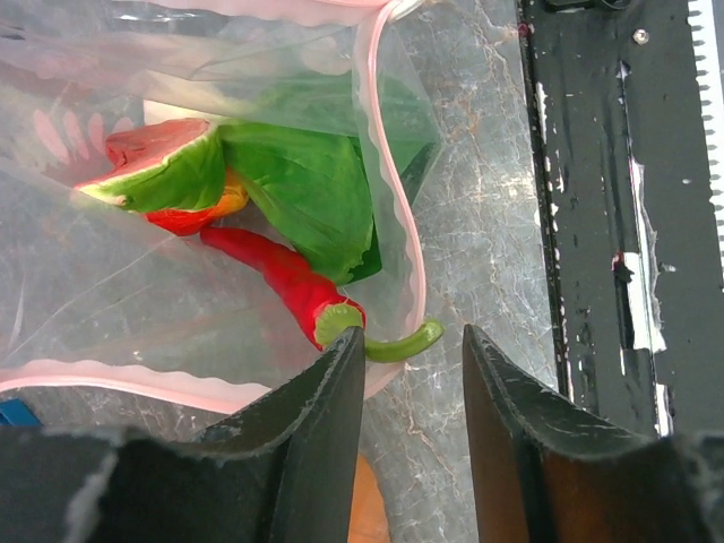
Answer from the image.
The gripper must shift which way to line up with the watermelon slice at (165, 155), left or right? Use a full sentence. Measured against the claw, the watermelon slice at (165, 155) lies left.
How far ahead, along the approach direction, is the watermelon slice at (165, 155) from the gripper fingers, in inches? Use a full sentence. The forward distance from the fingertips along the gripper's axis to the watermelon slice at (165, 155) is 4.3 inches.
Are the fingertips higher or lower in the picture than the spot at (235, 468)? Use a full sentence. In the picture, the fingertips appear higher than the spot at (235, 468).
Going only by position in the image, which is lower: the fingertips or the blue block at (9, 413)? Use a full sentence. In the image, the blue block at (9, 413) appears lower than the fingertips.
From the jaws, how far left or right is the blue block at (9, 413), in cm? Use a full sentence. For the fingers to line up with the blue block at (9, 413), the hand should shift 32.3 centimeters to the left.
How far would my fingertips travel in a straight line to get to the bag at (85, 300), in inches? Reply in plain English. Straight-line range from the fingertips to the bag at (85, 300): 14.2 inches.
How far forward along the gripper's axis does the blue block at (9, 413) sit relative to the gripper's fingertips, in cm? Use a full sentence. To be level with the blue block at (9, 413), the gripper must still advance 8.0 centimeters.
